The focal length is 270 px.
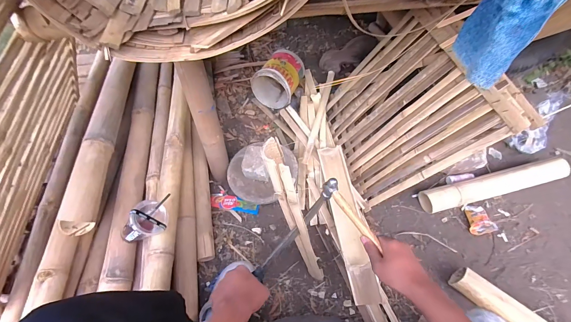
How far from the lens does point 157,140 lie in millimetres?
945

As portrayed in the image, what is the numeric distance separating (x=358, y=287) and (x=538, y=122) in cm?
59.7

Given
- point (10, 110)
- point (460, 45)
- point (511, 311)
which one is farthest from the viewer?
point (511, 311)

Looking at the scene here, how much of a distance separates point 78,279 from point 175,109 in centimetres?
58.6

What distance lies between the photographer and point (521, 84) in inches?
45.74

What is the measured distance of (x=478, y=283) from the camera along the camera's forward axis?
73.9 cm

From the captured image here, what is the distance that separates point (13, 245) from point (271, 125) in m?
0.884

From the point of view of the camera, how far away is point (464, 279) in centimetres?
75.3

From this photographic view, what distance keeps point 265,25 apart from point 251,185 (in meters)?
0.620

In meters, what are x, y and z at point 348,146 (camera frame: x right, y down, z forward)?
(0.239, -0.056, 1.043)

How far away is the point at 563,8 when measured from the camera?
0.539 metres

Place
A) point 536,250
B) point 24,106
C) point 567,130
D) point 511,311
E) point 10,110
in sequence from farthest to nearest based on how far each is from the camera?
point 567,130 > point 536,250 > point 511,311 > point 24,106 > point 10,110

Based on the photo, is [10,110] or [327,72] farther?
[327,72]

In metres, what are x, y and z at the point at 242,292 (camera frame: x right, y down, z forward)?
(-0.076, 0.230, 0.481)

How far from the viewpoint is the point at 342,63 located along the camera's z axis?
4.050 ft

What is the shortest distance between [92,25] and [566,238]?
1312 mm

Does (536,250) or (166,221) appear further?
(536,250)

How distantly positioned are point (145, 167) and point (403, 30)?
37.35 inches

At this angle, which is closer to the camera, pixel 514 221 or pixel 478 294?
pixel 478 294

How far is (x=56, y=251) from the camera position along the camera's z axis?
25.97 inches

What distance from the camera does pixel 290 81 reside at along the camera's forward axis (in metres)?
1.125

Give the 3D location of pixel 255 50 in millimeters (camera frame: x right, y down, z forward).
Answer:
(-159, -585, 1453)

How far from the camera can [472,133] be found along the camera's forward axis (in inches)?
27.49
